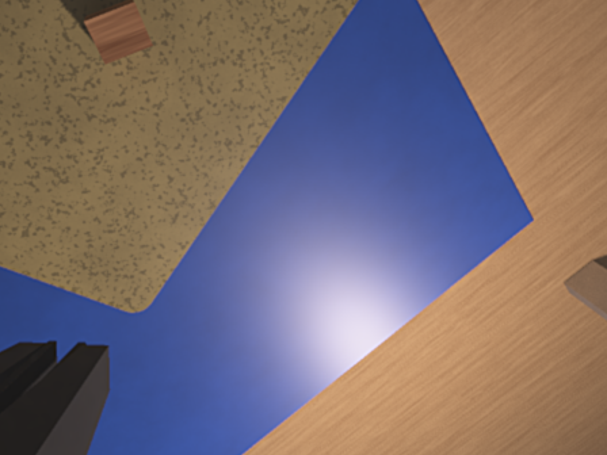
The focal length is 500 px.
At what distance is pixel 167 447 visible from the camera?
52.0 cm

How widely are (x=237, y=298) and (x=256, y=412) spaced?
0.16 m

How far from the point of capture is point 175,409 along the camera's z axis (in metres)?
0.50

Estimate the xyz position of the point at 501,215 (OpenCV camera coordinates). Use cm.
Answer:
(19.8, -1.2, 52.4)

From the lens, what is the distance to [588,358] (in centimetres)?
195.8

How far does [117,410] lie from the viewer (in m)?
0.47

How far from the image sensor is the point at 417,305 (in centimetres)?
54.5

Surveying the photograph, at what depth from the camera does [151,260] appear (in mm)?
409

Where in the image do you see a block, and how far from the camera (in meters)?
[118, 31], 0.297 meters

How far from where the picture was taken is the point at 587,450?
2316mm

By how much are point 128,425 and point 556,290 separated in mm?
1559

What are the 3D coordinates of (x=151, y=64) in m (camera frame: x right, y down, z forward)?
(-0.105, -0.112, 0.338)

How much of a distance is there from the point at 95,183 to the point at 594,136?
4.700ft

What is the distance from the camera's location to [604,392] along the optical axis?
211.9cm
